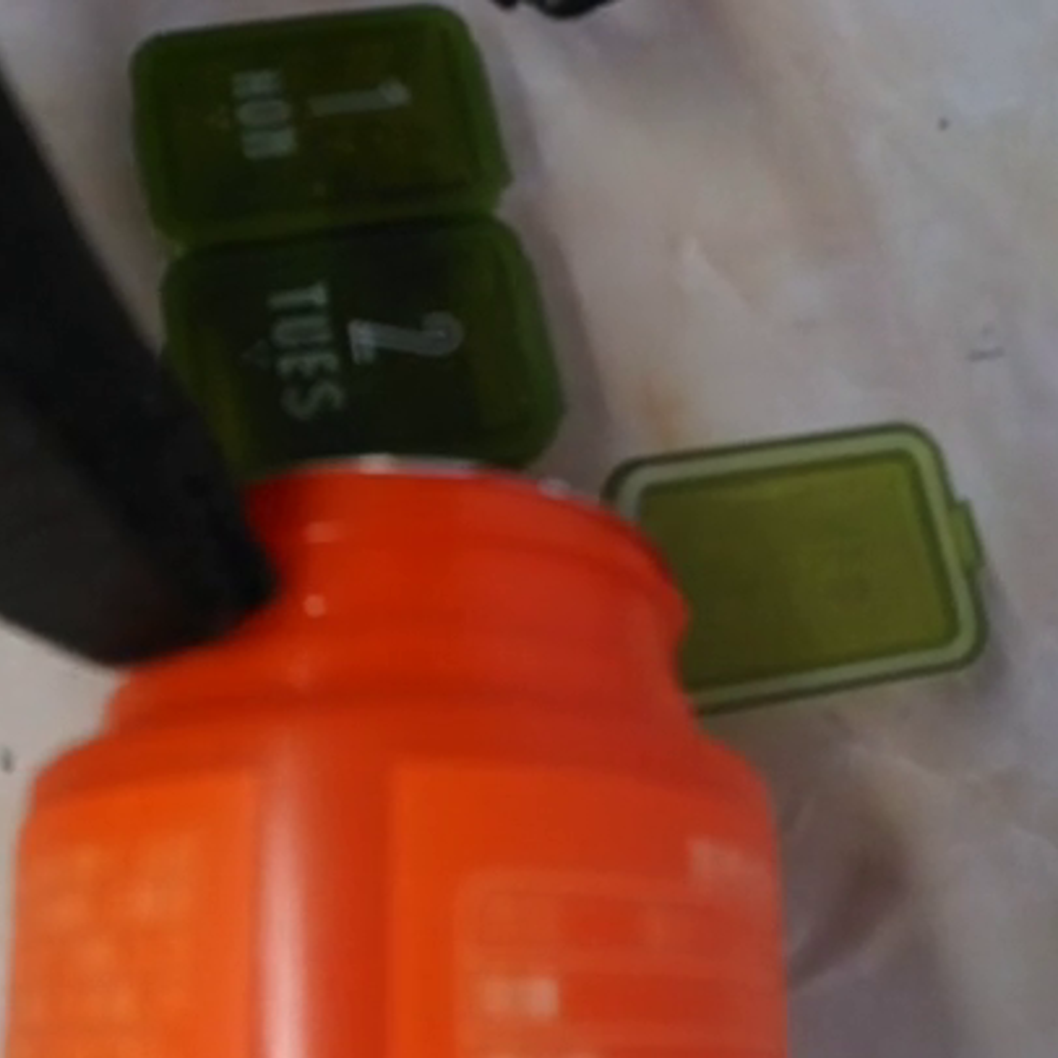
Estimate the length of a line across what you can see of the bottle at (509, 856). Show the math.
Actual size ≈ 4.5 cm
Edge pixels: (22, 856), (772, 856)
Size in pixels = 772 − 22 = 750 px
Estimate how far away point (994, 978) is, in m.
0.152
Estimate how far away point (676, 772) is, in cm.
7.3
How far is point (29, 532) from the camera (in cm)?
7.1
